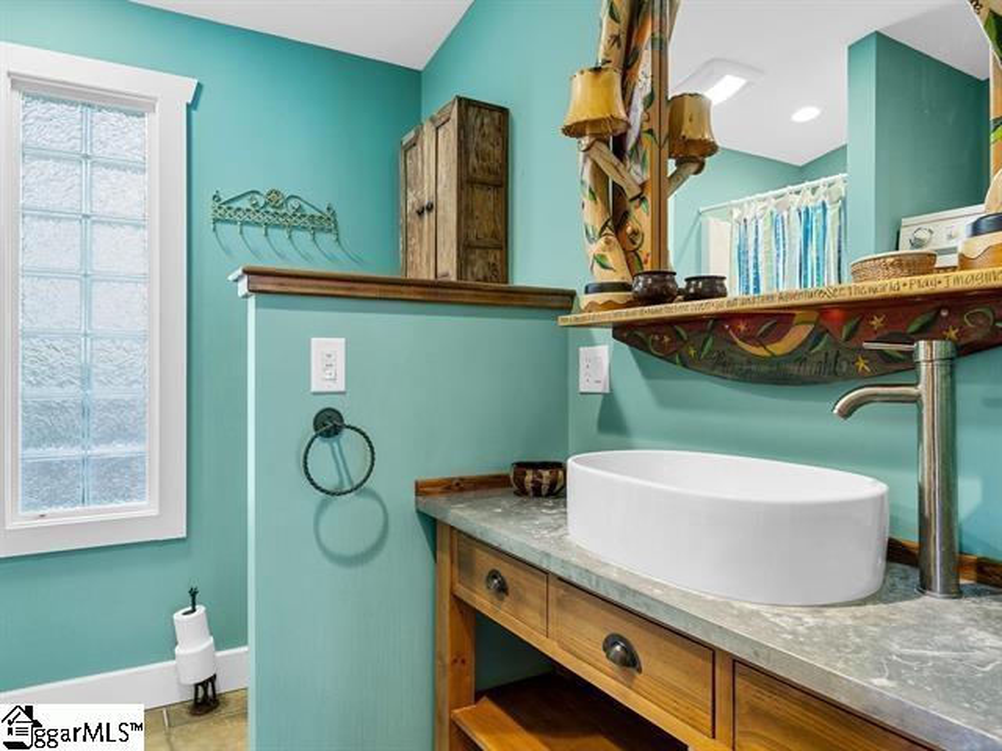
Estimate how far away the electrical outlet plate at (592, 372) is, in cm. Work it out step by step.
Edge pixels: (594, 345), (594, 394)
Real size ≈ 12.8 cm
Apparent size = 394 - 345 = 49 px
Focal length ≈ 610 px
Distance from the camera = focal length * real size / apparent size = 610 * 12.8 / 49 = 159.3 cm
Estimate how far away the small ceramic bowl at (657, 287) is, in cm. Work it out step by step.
Edge pixels: (631, 287), (678, 287)
Real size ≈ 9.6 cm
Apparent size = 678 - 631 = 47 px
Distance from the camera = focal length * real size / apparent size = 610 * 9.6 / 47 = 124.6 cm
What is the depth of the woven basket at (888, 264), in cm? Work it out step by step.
Edge pixels: (849, 270), (936, 260)
Real size ≈ 11.8 cm
Apparent size = sqrt((936 - 849)^2 + (270 - 260)^2) = 88 px
Distance from the camera = focal length * real size / apparent size = 610 * 11.8 / 88 = 81.8 cm
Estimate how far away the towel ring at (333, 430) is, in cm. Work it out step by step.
Edge pixels: (335, 408), (335, 497)
Real size ≈ 20.4 cm
Apparent size = 497 - 408 = 89 px
Distance from the camera = focal length * real size / apparent size = 610 * 20.4 / 89 = 139.8 cm
